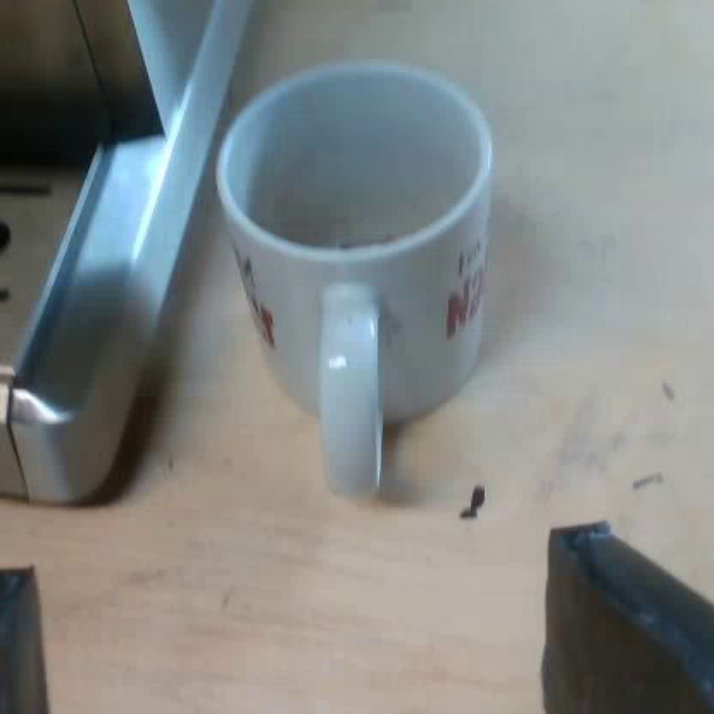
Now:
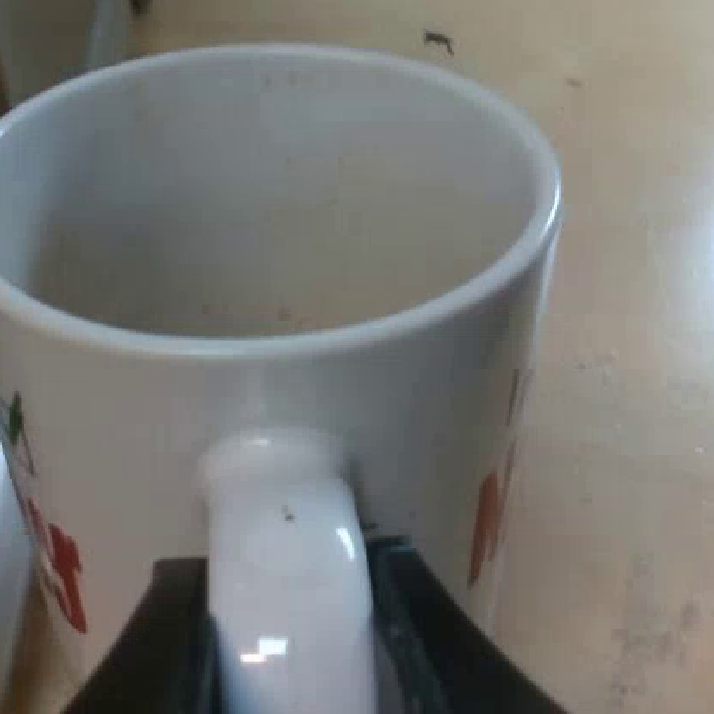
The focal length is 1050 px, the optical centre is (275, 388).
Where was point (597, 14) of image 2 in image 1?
out of view
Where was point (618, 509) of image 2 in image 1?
[585, 360]
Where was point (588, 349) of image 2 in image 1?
[597, 231]
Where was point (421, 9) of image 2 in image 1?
out of view
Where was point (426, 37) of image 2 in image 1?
out of view
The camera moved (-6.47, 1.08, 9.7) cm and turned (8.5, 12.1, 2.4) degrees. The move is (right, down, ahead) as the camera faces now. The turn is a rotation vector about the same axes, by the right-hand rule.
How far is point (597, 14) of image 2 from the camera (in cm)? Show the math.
Same point in image 1: out of view, so can't triangulate
Estimated depth ~ 46.5 cm
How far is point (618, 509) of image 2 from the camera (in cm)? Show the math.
Same point in image 1: (585, 360)
Lens distortion: small
Corrected for the turn = (585, 360) rotated by (-8.5, -12.1, -2.4) degrees = (358, 507)
Parallax in x = 358 - 618 = -260 px
Pixels from centre = 358 - 275 = 83 px
Depth = (focal length * move right - pixels from centre * move ahead) / parallax = (1050 * (-6.47) - 83 * 9.7) / (-260) = (-6793.5 - 805.1) / (-260) = -7598.6 / (-260) = 29.2 cm
